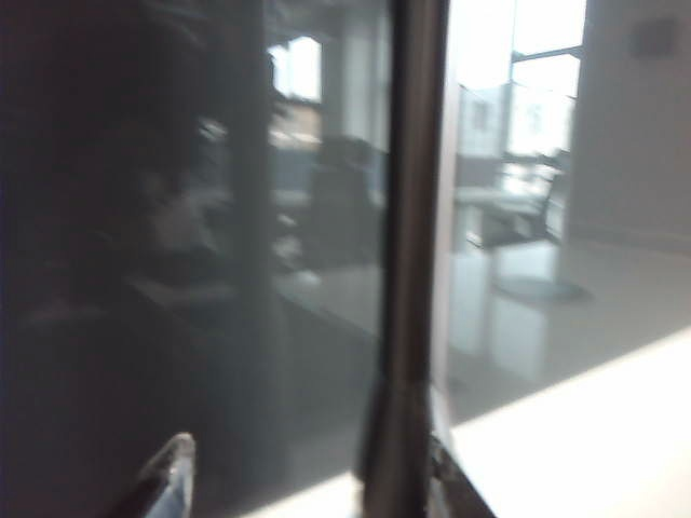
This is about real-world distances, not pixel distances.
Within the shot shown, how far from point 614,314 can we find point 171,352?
35.6 centimetres

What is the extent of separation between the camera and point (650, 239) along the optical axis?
16.57 inches

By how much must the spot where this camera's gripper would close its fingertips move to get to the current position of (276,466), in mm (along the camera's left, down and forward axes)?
(30, 66, 152)

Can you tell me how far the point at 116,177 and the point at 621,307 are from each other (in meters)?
0.39

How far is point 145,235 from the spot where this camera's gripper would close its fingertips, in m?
0.14

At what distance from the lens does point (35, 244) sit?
17.8cm

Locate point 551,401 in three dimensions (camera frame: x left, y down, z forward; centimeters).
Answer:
(-14.0, 10.1, 35.1)

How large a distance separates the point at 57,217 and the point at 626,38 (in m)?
0.38

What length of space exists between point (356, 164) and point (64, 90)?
0.12 m

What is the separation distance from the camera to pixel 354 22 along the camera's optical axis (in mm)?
220

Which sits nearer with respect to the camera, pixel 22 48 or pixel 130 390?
pixel 22 48

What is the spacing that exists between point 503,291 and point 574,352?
0.11 m

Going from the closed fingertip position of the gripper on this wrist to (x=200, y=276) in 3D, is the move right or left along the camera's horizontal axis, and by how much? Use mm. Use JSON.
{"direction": "left", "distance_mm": 57}

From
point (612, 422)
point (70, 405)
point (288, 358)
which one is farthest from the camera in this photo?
point (612, 422)

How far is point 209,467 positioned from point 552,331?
0.851 ft

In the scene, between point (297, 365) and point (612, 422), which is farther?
point (612, 422)

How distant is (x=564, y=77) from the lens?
0.32 metres

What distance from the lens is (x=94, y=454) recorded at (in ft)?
0.67

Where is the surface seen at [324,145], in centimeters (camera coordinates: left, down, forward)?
(1.4, -5.3, 22.7)

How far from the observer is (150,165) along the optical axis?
19.3 cm

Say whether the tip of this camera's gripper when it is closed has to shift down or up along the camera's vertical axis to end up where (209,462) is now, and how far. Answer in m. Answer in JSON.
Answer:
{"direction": "down", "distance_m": 0.056}

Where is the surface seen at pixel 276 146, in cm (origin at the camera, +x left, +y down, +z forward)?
(3.5, -5.1, 21.8)

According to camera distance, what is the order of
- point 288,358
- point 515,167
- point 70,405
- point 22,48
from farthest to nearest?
point 515,167 → point 288,358 → point 70,405 → point 22,48

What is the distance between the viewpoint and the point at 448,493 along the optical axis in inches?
3.16

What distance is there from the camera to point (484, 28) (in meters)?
0.27

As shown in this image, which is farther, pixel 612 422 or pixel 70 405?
pixel 612 422

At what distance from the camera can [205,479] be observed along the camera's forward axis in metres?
0.23
